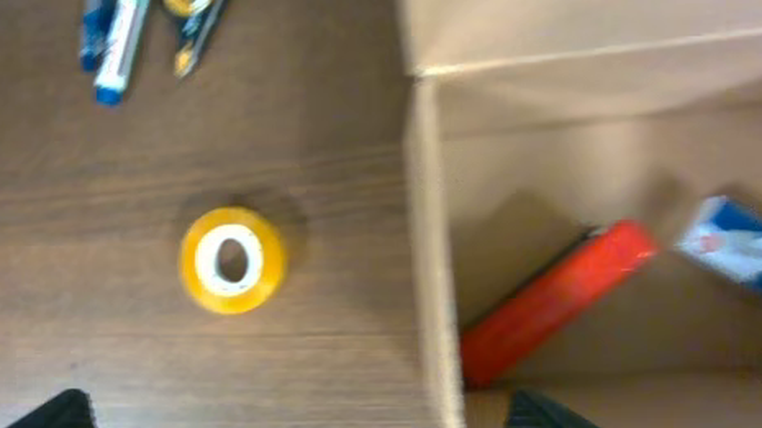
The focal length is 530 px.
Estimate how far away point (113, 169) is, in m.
0.319
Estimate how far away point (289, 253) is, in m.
0.299
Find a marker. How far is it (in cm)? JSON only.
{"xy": [127, 18], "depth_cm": 30.8}
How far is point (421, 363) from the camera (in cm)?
28.4
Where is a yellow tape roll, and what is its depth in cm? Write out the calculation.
Location: (235, 225)
Edges: (233, 207), (233, 314)
Span in pixels = 314 − 207 = 107 px
True span ≈ 5.7 cm
Distance = focal length × true span / span in pixels = 530 × 5.7 / 107 = 28.2 cm
